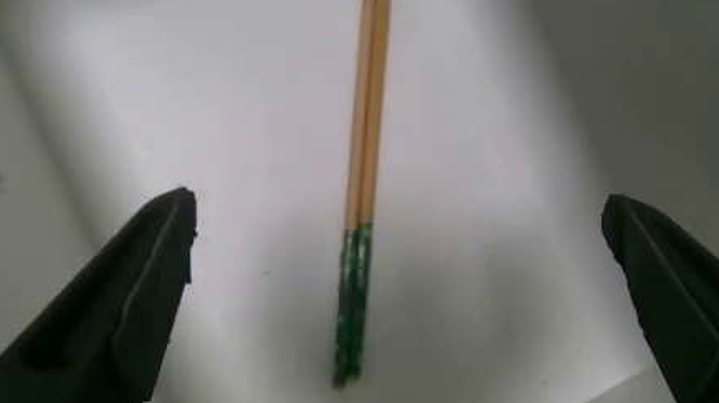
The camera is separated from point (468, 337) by 26 cm.
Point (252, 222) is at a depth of 26 cm.
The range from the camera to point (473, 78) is 28 cm.
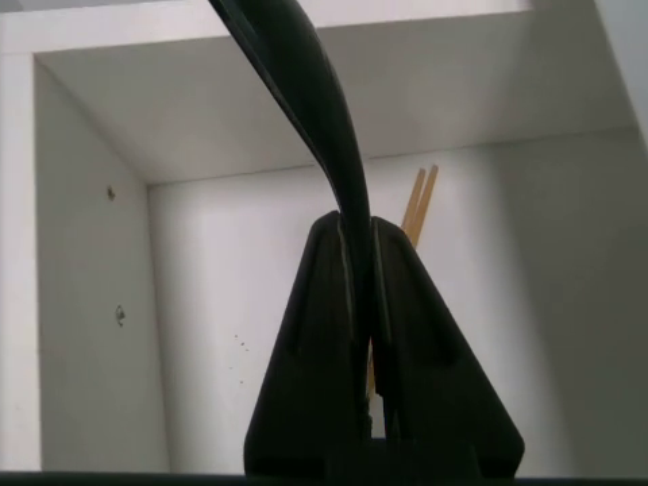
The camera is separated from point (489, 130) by 28 cm.
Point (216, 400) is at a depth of 26 cm.
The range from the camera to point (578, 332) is 29 cm.
